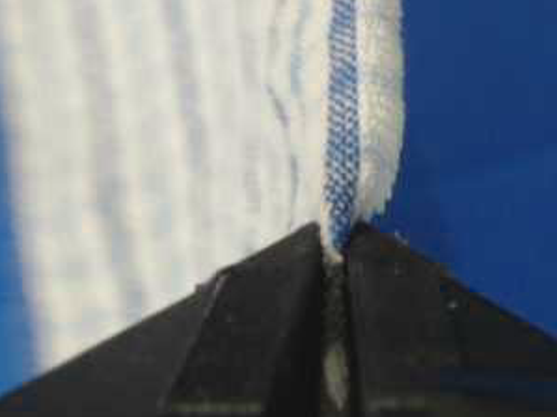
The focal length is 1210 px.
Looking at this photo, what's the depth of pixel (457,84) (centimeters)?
about 27.8cm

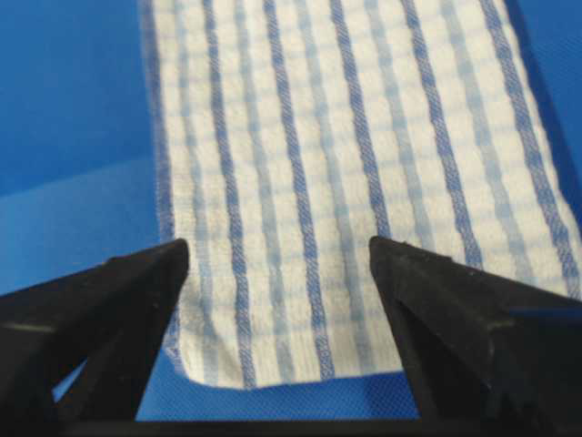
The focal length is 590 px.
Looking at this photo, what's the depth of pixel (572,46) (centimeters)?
about 20.1cm

